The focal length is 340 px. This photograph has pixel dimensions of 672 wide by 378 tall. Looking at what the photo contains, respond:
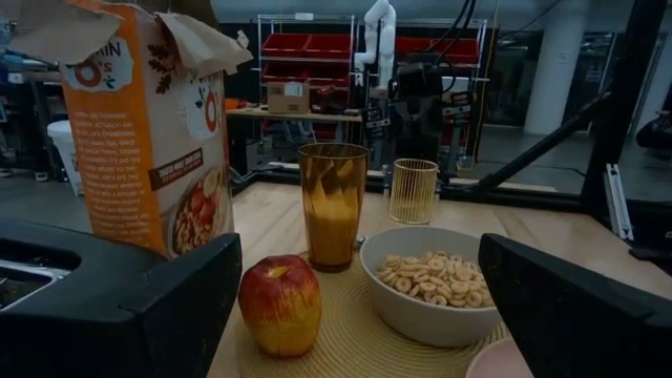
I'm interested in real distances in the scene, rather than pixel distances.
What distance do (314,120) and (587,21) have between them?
4.629 metres

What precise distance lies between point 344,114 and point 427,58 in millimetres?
2405

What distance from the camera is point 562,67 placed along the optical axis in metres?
4.981

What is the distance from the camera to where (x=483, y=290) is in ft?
1.118

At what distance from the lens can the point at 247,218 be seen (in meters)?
0.610

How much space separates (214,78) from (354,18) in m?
4.823

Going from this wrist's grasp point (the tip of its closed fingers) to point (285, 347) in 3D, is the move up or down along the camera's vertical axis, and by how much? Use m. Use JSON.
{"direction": "down", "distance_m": 0.114}

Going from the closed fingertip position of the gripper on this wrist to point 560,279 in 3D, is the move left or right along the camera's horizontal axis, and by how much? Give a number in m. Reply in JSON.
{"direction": "right", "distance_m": 0.039}

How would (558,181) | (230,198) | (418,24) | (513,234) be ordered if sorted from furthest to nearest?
(418,24) > (558,181) > (513,234) > (230,198)

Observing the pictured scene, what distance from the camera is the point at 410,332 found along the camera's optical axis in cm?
31.5

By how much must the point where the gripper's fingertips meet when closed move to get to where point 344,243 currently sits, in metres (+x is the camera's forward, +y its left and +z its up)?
(0.331, 0.002, -0.047)

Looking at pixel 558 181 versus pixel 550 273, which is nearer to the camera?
pixel 550 273

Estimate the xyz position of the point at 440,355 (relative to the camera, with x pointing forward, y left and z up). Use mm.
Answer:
(323, -98, -156)

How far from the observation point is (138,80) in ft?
0.762

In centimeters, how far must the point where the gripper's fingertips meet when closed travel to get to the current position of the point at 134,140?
21.4

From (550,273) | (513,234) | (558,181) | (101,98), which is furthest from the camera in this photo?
(558,181)

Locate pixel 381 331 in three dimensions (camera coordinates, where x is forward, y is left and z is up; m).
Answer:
(0.350, -0.045, -0.144)

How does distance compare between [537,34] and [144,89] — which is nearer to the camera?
[144,89]

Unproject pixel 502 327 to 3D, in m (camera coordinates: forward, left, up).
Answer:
(0.361, -0.176, -0.144)

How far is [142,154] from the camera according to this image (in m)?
0.249

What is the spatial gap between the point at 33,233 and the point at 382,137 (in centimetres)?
51.0

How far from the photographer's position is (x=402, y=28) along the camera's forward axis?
476.4cm

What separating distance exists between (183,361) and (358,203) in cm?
36.3

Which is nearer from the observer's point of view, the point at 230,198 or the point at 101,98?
the point at 101,98

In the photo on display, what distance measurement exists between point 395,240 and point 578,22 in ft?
19.766

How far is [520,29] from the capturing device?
4.948m

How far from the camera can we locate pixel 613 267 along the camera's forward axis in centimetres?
49.7
